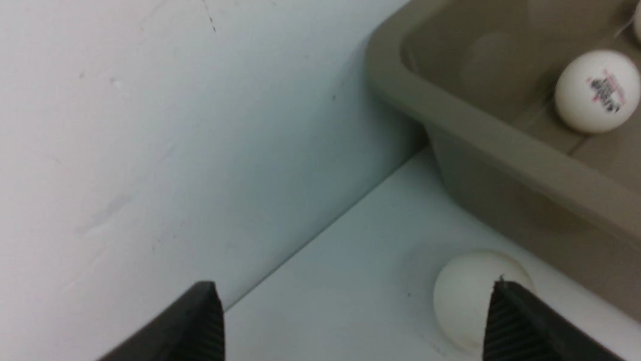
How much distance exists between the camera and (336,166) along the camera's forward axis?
27.5 centimetres

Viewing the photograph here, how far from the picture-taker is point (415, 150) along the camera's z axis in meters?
0.32

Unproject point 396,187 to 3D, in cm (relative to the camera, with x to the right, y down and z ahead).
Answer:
(4.2, 0.4, 29.6)

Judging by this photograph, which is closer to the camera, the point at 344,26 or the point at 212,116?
the point at 212,116

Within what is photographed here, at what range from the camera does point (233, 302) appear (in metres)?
0.27

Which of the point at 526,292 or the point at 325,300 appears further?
the point at 325,300

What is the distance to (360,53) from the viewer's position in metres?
0.25

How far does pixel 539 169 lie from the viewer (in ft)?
0.59

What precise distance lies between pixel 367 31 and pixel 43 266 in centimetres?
15.8

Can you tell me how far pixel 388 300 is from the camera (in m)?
0.25

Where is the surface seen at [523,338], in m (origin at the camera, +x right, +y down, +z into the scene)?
(0.036, 0.028, 0.096)

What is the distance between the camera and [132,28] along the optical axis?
16.9 cm

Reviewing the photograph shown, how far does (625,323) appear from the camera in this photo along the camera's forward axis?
22.9 cm

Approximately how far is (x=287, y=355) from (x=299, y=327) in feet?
0.04

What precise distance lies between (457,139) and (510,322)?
108 millimetres

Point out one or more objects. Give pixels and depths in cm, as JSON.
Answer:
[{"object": "wall", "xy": [106, 111], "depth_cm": 17.7}]

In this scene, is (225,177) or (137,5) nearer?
(137,5)

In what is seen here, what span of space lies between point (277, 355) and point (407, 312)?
0.06 m
